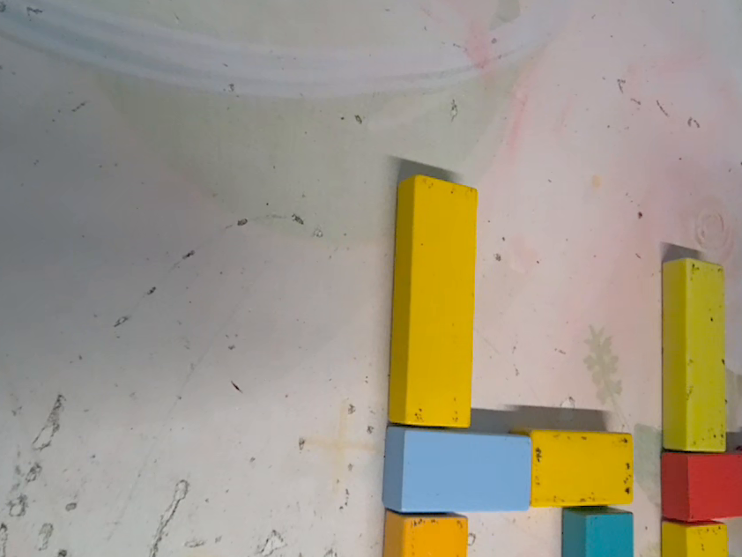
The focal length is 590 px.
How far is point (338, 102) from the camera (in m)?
0.231
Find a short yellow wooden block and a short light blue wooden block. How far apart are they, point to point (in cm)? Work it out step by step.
Short yellow wooden block: pixel (433, 204), depth ≈ 22.9 cm
Short light blue wooden block: pixel (456, 472), depth ≈ 22.5 cm
Offset across the image ≈ 9.6 cm
Depth offset = 22.9 − 22.5 = 0.4 cm
Total distance = √(offset across the image² + depth offset²) = √(9.6² + 0.4²) = 9.6 cm
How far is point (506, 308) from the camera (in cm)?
25.8
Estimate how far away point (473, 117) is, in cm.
25.8
